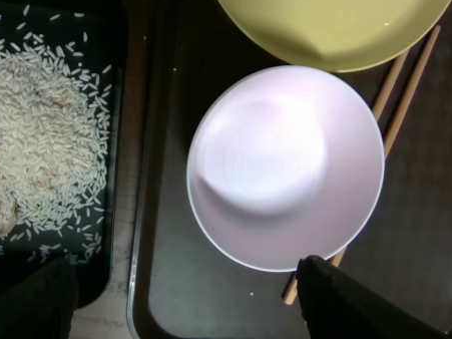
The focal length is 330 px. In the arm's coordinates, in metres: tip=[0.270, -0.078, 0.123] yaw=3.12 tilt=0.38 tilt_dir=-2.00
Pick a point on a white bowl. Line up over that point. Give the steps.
White bowl: at (286, 163)
Where the gripper would land: (153, 187)
Gap right in the image ~ 0.095 m
Gap up in the image ~ 0.016 m
Image right, in the arm's axes = (cos(yaw), sin(yaw)) = (cos(3.12), sin(3.12)) = (-1.000, 0.022)
Image up, in the arm's axes = (-sin(yaw), cos(yaw)) = (-0.022, -1.000)
Move = gap right * image right + gap up * image up = 0.095 * (-1.000, 0.022) + 0.016 * (-0.022, -1.000) = (-0.095, -0.014) m
New position = tip + move = (0.270, -0.078) + (-0.095, -0.014) = (0.175, -0.092) m
Length of the move = sqrt((-0.095)**2 + (-0.014)**2) = 0.096 m
Already lined up (within 0.02 m)? 0.096 >= 0.02, so no
